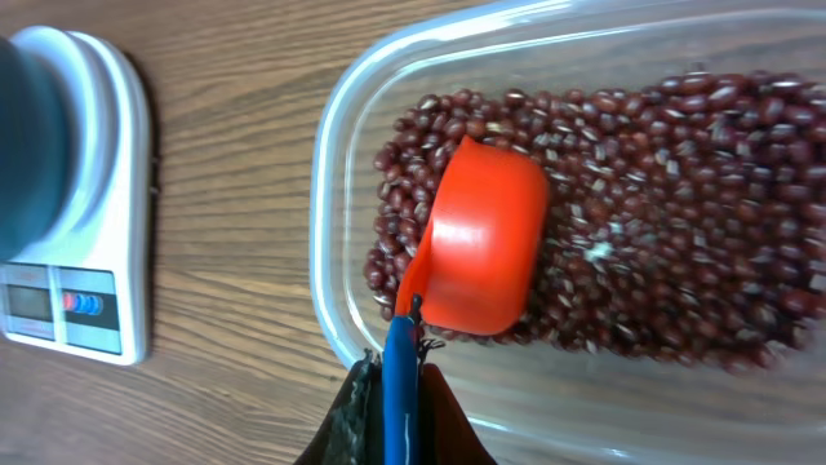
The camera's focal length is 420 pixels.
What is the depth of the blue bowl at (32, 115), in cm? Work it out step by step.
Physical size ≈ 10.5 cm
Opposite edges: (34, 61), (34, 240)
Size in pixels = 240 − 61 = 179 px
Depth = focal length × physical size ÷ size in pixels = 420 × 10.5 ÷ 179 = 24.6 cm
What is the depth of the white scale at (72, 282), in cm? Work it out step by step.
Physical size ≈ 21.5 cm
Opposite edges: (72, 354), (82, 34)
Size in pixels = √((82 − 72)² + (354 − 34)²) = 320 px
Depth = focal length × physical size ÷ size in pixels = 420 × 21.5 ÷ 320 = 28.2 cm
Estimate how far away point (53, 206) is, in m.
0.24
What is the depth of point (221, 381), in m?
0.25
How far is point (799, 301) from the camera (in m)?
0.12
